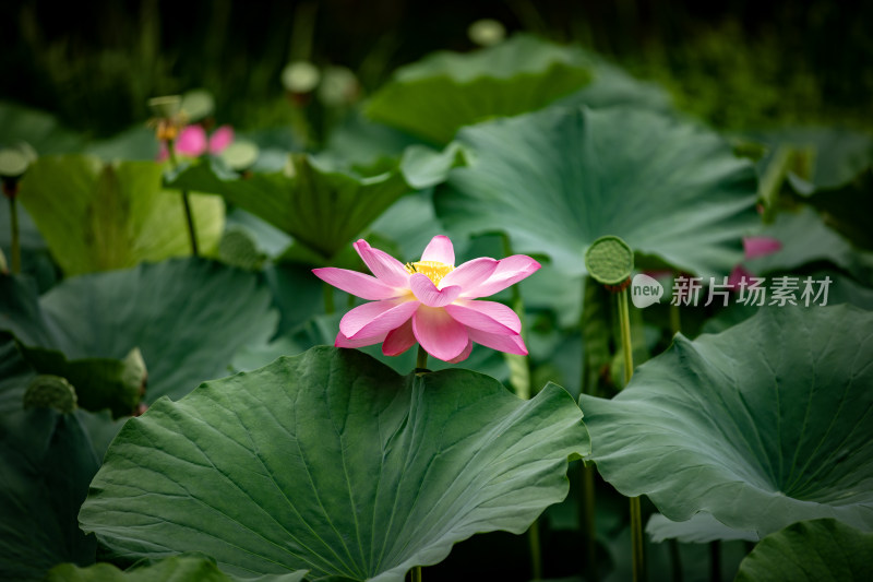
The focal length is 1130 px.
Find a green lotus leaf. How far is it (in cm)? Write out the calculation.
Pixel: (333, 470)
Edges: (93, 491), (586, 443)
Size in pixels = √((586 − 93)² + (491 − 443)²) = 495 px
Physical size ≈ 51.7 cm
Depth = focal length × physical size ÷ size in pixels = 1130 × 51.7 ÷ 495 = 118.0 cm
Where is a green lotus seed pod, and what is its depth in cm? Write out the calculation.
Pixel: (50, 393)
Edges: (25, 391), (75, 398)
Size in pixels = √((75 − 25)² + (398 − 391)²) = 50 px
Physical size ≈ 5.9 cm
Depth = focal length × physical size ÷ size in pixels = 1130 × 5.9 ÷ 50 = 133.3 cm
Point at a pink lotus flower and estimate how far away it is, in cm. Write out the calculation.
Pixel: (430, 301)
Edges: (312, 271), (517, 317)
Size in pixels = √((517 − 312)² + (317 − 271)²) = 210 px
Physical size ≈ 22.2 cm
Depth = focal length × physical size ÷ size in pixels = 1130 × 22.2 ÷ 210 = 119.5 cm
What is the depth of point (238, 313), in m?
1.608
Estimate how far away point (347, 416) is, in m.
1.216
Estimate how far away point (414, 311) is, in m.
1.194
